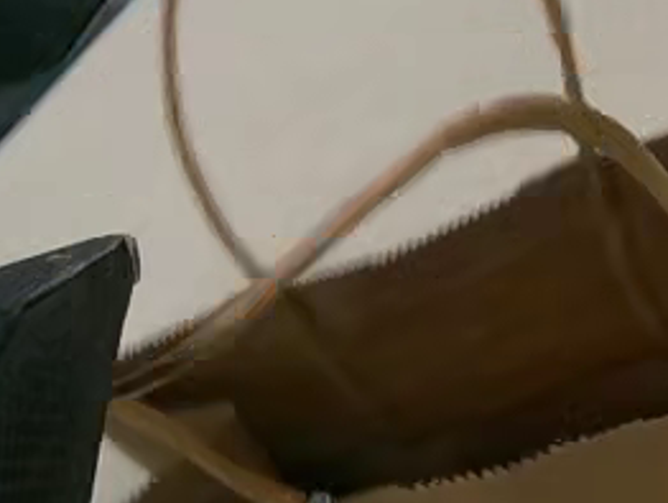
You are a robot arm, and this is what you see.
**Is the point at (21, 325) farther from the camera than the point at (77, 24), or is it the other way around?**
the point at (77, 24)

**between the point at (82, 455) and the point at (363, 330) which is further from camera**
the point at (363, 330)

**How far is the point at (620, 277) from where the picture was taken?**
0.193 m

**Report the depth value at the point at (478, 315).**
0.206 m

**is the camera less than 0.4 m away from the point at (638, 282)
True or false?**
true

